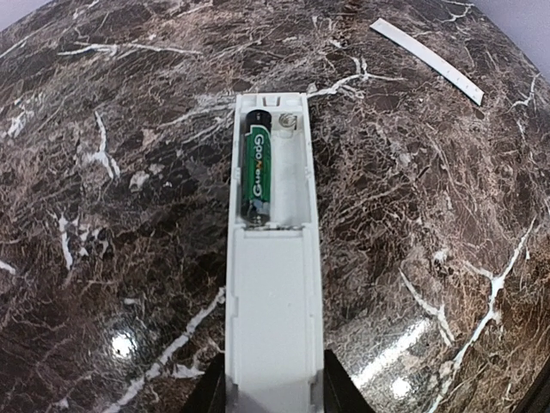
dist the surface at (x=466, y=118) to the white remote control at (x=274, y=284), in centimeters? I get 27.9 cm.
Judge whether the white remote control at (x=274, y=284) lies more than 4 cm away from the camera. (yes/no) yes
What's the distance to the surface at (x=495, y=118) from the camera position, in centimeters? 25.1 cm from the camera.
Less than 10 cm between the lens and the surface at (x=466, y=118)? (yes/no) no
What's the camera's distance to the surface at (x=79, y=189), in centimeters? Somewhere near 18.6 cm.
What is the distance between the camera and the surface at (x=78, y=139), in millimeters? Estimated at 200 mm.
